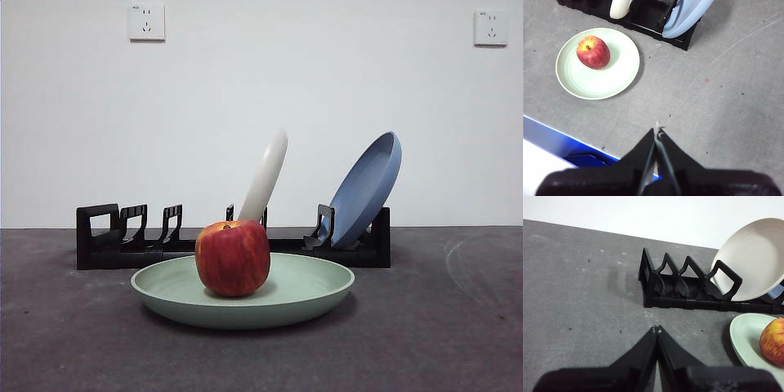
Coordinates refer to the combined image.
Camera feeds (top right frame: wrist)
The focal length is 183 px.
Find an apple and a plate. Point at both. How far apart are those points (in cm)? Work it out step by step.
Apple: at (592, 51), depth: about 40.3 cm
Plate: at (604, 81), depth: about 44.8 cm
Offset across the image: about 6.2 cm
Depth offset = 44.8 - 40.3 = 4.5 cm
Straight-line distance = sqrt(offset across the image^2 + depth offset^2) = sqrt(6.2^2 + 4.5^2) = 7.7 cm
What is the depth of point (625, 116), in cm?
42.5
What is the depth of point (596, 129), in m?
0.413
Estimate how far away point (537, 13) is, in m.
0.523
